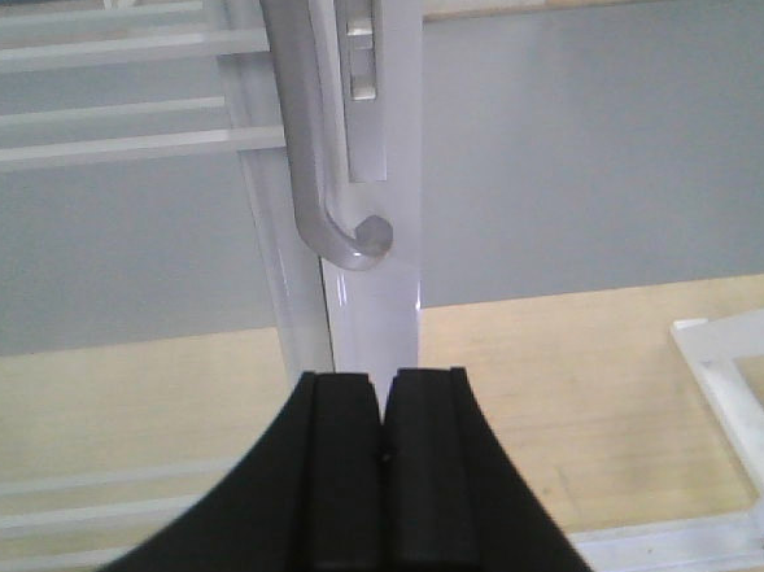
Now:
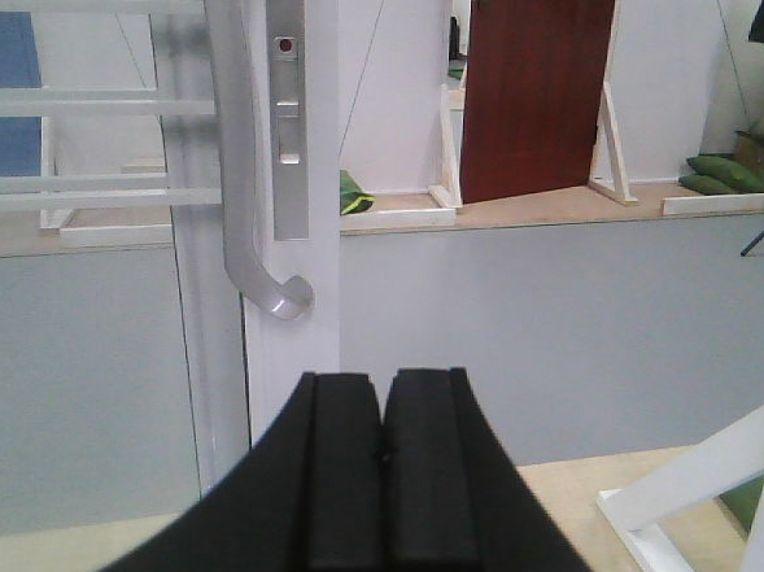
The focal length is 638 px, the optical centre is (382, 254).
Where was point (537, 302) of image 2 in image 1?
[632, 104]
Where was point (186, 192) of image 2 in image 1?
[249, 134]
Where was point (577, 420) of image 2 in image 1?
[660, 242]
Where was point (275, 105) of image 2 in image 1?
[345, 33]
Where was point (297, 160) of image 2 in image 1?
[373, 95]
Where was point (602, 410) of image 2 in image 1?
[689, 231]
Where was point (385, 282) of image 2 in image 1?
[465, 79]
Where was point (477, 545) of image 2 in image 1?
on the gripper
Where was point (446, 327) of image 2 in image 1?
[529, 134]
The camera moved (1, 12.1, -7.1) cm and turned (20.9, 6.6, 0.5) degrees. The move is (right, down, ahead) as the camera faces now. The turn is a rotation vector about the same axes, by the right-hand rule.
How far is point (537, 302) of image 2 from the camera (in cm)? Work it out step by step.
Same point in image 1: (632, 104)
Lens distortion: small
Corrected for the turn = (632, 104) rotated by (-20.9, -6.6, -0.5) degrees = (546, 340)
Parallax in y = 340 − 302 = 38 px
Pixels from centre = 340 − 254 = 86 px
Depth = (focal length × move down − pixels from centre × move ahead) ÷ parallax = (638 × 12.1 − 86 × (-7.1)) ÷ 38 = (7719.8 − (-610.6)) ÷ 38 = 8330.4 ÷ 38 = 219.2 cm
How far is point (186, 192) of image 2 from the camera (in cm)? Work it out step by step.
Same point in image 1: (249, 134)
Lens distortion: small
Corrected for the turn = (249, 134) rotated by (-20.9, -6.6, -0.5) degrees = (169, 371)
Parallax in y = 371 − 192 = 179 px
Pixels from centre = 371 − 254 = 117 px
Depth = (focal length × move down − pixels from centre × move ahead) ÷ parallax = (638 × 12.1 − 117 × (-7.1)) ÷ 179 = (7719.8 − (-830.7)) ÷ 179 = 8550.5 ÷ 179 = 47.8 cm
